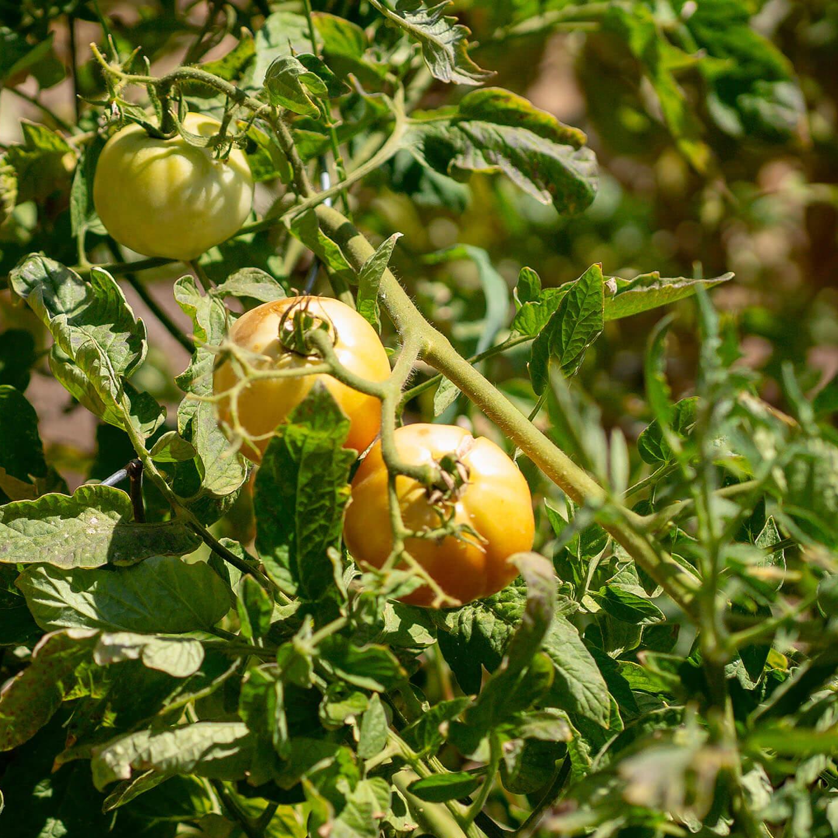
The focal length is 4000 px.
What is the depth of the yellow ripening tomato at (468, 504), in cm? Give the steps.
Opposite edges: (344, 519), (534, 520)
Physical size ~ 5.8 cm
Size in pixels = sqrt((534 - 344)**2 + (520 - 519)**2) = 190 px
Distance from the camera = focal length * physical size / size in pixels = 4000 * 5.8 / 190 = 122.1 cm
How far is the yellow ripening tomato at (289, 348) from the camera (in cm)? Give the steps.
Opposite edges: (213, 375), (389, 375)
Physical size ~ 5.5 cm
Size in pixels = 389 - 213 = 176 px
Distance from the camera = focal length * physical size / size in pixels = 4000 * 5.5 / 176 = 125.0 cm
